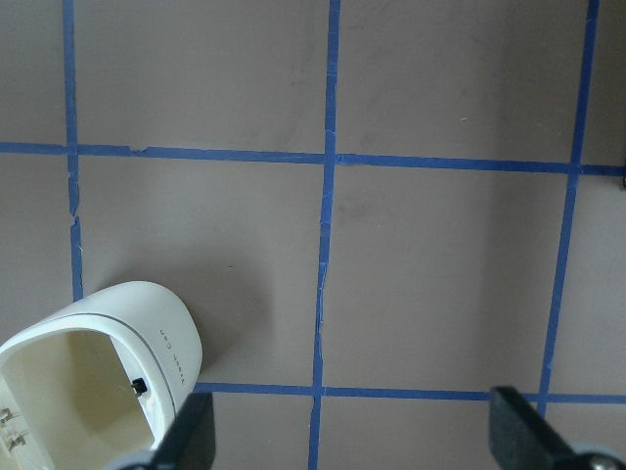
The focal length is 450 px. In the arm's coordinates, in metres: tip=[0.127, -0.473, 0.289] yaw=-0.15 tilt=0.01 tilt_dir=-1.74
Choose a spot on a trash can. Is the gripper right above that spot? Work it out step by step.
Trash can: at (99, 377)
Spot straight below the gripper: (328, 263)
Error right in the picture: about -0.225 m
Error up in the picture: about -0.107 m
Picture right, in the arm's axes = (cos(yaw), sin(yaw)) = (cos(-0.15), sin(-0.15)) = (0.989, -0.149)
Picture up, in the arm's axes = (-sin(yaw), cos(yaw)) = (0.149, 0.989)
Move = error right * picture right + error up * picture up = -0.225 * (0.989, -0.149) + (-0.107) * (0.149, 0.989) = (-0.238, -0.072) m
Goal = tip + move = (0.127, -0.473) + (-0.238, -0.072) = (-0.111, -0.545) m
Length of the move = sqrt((-0.238)^2 + (-0.072)^2) = 0.249 m
Lined up (within 0.02 m)? 0.249 >= 0.02, so no
